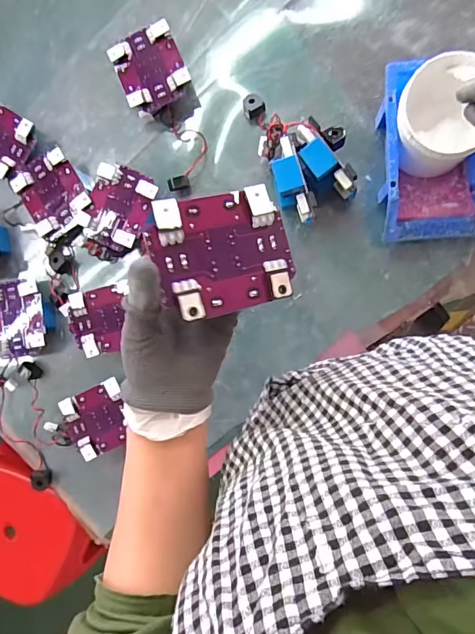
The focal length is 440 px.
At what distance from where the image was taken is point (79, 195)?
0.550m

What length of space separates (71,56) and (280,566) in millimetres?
644

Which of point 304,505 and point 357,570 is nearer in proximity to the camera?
point 357,570

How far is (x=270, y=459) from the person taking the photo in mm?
269

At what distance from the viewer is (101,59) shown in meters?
0.577

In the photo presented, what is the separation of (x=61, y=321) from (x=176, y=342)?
1.102 ft

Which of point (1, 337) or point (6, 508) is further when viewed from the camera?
point (6, 508)

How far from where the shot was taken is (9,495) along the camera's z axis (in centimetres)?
99.0

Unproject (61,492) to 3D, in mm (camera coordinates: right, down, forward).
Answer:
(-247, 246, 615)

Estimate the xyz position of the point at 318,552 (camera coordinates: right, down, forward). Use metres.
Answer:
(0.034, 0.099, 0.184)

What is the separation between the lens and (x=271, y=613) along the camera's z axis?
0.548 ft

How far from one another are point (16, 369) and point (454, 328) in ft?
3.780

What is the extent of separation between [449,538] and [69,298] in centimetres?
49.6

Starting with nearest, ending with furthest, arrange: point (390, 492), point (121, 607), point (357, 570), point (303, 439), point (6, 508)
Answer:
point (357, 570) → point (390, 492) → point (303, 439) → point (121, 607) → point (6, 508)

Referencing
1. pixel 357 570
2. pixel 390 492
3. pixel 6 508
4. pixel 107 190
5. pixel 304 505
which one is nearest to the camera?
pixel 357 570

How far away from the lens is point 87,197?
0.553 meters

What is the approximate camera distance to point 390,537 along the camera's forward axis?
17.3cm

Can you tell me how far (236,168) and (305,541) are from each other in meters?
0.476

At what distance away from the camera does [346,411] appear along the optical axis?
281mm

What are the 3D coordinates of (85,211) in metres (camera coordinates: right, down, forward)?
(-0.192, -0.133, 0.554)

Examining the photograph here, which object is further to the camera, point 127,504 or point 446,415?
point 127,504

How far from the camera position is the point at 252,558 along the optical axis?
20.4 cm

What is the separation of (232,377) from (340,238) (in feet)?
0.730
